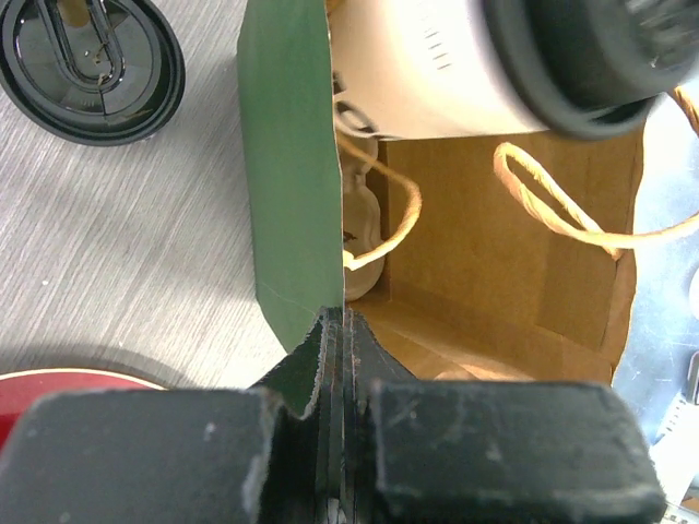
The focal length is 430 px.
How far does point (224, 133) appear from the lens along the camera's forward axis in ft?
1.162

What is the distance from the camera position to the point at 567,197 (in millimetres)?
177

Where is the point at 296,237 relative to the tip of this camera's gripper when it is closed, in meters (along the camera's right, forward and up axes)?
(-0.020, 0.040, 0.030)

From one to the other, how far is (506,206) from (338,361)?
15.8 cm

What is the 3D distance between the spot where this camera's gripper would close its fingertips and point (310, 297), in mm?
33

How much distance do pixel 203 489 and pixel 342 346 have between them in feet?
0.252

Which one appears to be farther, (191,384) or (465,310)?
(191,384)

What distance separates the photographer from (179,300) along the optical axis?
361 millimetres

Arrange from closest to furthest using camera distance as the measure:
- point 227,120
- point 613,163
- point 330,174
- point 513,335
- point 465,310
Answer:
point 330,174
point 613,163
point 513,335
point 465,310
point 227,120

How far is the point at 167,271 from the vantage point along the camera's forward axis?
35.4 centimetres

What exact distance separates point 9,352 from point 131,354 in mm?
85

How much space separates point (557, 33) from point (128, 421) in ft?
0.331

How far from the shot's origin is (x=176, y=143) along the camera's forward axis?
1.125ft

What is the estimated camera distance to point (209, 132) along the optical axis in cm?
35.0

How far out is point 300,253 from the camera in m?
0.187

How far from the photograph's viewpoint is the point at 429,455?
3.1 centimetres

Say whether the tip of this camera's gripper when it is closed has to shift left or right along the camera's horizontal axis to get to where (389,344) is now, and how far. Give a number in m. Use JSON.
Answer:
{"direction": "right", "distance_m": 0.023}

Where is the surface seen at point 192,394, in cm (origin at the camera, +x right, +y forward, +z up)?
(-1.3, 3.4, -1.0)

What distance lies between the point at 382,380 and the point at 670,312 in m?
0.659

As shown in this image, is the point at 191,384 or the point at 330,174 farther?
the point at 191,384

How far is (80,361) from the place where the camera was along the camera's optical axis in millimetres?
342

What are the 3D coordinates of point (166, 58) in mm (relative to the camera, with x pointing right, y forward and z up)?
(-100, 230, 112)

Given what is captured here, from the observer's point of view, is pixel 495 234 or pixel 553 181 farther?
pixel 495 234

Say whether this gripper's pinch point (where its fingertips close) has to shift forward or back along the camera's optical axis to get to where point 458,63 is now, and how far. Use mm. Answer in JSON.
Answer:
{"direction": "back", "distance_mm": 45}

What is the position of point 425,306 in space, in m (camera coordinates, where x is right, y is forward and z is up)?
(0.053, 0.302, -0.029)

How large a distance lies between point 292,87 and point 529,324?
0.153m

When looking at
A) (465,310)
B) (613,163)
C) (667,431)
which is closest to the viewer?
(613,163)
